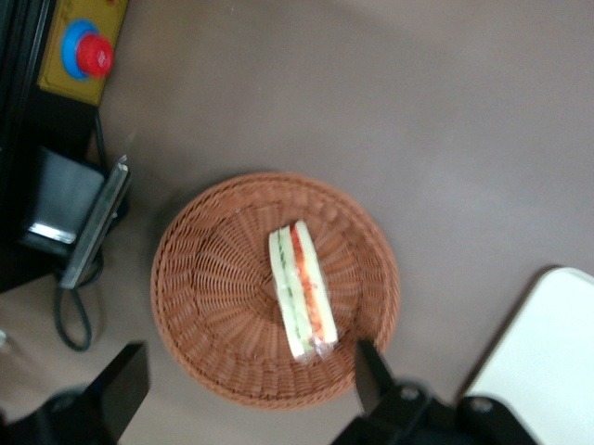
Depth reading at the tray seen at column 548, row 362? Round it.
about 48 cm

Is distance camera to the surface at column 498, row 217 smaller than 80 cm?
yes

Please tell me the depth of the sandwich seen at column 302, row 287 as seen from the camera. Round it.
about 38 cm

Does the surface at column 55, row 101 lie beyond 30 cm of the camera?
yes

